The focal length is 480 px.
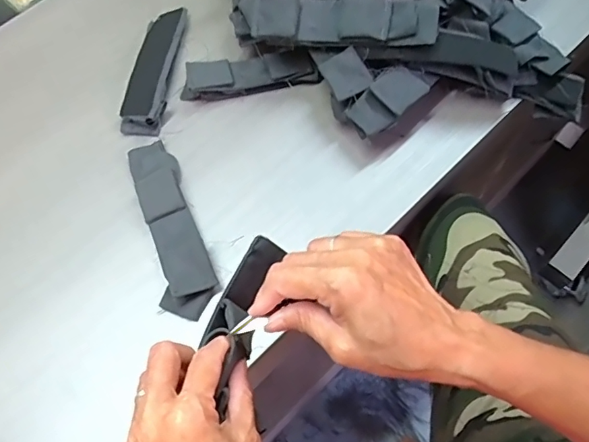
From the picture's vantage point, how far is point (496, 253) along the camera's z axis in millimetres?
511

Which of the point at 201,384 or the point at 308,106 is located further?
the point at 308,106

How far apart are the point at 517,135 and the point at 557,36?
19.88 inches

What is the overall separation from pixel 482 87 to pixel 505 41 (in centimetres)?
6.4

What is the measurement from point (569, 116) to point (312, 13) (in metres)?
0.31

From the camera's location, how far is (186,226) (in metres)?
0.51

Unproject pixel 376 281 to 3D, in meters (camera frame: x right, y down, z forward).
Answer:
(0.047, 0.035, 0.275)

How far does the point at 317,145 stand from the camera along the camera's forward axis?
55.2 cm

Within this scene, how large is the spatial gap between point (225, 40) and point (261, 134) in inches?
5.82

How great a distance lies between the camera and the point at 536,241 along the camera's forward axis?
1190mm

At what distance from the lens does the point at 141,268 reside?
1.655 feet

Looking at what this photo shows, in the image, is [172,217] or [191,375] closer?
[191,375]

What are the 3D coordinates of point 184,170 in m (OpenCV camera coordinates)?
(-0.127, -0.059, 0.555)

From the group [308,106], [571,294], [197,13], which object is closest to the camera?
[308,106]

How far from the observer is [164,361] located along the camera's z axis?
0.29 metres

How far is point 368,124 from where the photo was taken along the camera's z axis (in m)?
0.51

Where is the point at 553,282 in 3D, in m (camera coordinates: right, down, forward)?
(0.581, 0.138, 1.075)

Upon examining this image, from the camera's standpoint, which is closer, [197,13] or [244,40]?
[244,40]

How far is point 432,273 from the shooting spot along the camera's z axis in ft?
1.77

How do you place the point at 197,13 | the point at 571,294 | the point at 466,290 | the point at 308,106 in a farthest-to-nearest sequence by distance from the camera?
1. the point at 571,294
2. the point at 197,13
3. the point at 308,106
4. the point at 466,290

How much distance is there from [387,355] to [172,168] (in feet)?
1.19

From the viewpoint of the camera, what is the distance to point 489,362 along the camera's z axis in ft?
0.92

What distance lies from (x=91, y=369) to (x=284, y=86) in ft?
1.23
